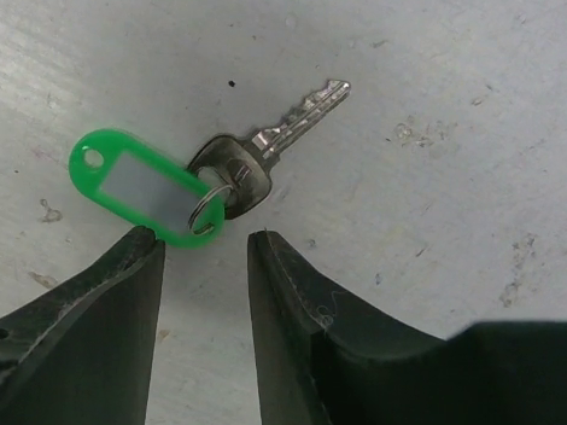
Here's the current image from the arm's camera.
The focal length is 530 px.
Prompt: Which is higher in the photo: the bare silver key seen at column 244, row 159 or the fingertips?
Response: The bare silver key seen at column 244, row 159

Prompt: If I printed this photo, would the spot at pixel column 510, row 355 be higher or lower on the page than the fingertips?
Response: Lower

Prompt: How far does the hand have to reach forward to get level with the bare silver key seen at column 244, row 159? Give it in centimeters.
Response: 1.8 centimeters

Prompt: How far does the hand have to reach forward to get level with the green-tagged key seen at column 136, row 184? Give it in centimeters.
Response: 1.4 centimeters

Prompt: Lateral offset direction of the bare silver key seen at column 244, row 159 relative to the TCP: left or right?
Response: Right

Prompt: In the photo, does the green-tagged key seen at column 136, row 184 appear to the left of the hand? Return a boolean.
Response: True

